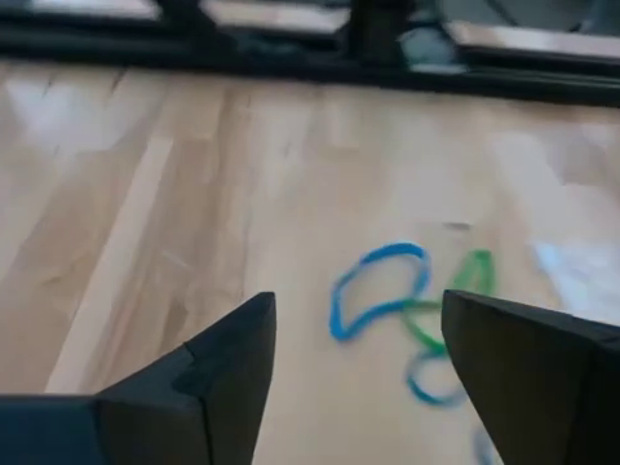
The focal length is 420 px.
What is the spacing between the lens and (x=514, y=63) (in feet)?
1.386

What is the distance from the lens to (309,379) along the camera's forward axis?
19.4cm

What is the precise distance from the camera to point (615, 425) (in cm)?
4.9

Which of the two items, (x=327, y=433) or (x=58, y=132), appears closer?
(x=327, y=433)

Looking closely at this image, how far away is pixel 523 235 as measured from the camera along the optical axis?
0.882ft

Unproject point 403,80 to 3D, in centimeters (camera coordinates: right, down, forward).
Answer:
(8.6, -14.0, 38.3)

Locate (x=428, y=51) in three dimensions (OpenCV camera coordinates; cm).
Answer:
(10.9, -16.7, 38.2)

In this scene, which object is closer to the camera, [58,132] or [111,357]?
[111,357]

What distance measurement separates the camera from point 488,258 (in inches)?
9.93

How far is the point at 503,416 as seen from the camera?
73mm

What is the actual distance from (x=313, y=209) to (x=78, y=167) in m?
0.159

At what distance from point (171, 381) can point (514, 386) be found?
5.6 centimetres

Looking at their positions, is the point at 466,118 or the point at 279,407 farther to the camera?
the point at 466,118

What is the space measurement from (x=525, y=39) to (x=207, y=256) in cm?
47.6

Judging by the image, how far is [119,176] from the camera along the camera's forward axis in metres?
0.278

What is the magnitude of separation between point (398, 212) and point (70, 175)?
21.6cm

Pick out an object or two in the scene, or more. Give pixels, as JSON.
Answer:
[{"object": "blue band", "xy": [376, 291]}, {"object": "green band", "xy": [461, 287]}]

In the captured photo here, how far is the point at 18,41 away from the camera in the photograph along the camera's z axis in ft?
1.186
